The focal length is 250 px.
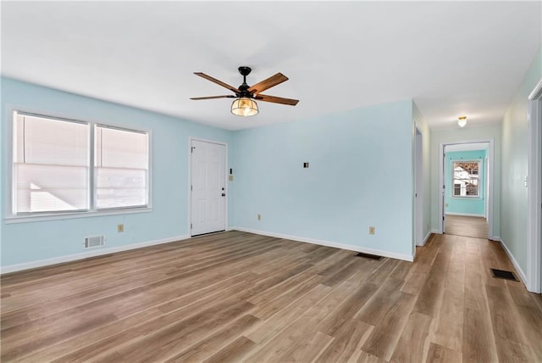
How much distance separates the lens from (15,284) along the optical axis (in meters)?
2.84

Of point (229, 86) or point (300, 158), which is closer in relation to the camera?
point (229, 86)

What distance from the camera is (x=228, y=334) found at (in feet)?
6.43

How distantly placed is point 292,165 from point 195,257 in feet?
8.58

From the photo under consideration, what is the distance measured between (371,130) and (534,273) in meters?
2.68

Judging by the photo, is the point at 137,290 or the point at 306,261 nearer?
the point at 137,290

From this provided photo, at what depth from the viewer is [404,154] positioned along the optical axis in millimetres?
3832

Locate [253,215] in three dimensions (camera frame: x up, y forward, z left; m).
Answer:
(-0.80, 5.88, 0.42)

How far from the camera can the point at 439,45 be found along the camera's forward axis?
2295 mm

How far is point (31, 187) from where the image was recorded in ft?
11.1

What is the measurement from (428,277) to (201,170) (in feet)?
15.1

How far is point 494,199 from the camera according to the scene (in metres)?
5.42

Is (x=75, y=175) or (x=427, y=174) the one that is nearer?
(x=75, y=175)

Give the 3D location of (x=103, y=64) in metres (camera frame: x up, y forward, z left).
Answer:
(1.30, 2.72, 1.86)

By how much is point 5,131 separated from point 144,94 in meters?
1.74

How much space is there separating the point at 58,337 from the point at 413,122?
498 centimetres

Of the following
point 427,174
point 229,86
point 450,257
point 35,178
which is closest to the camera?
point 229,86

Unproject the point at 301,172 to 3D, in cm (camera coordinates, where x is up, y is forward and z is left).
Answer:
(18, 506, -64)

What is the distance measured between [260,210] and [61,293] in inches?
147

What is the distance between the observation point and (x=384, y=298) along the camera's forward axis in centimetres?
258

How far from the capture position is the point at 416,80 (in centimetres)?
311

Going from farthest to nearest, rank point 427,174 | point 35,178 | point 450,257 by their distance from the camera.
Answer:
point 427,174
point 450,257
point 35,178

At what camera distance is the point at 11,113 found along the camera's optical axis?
10.5 feet
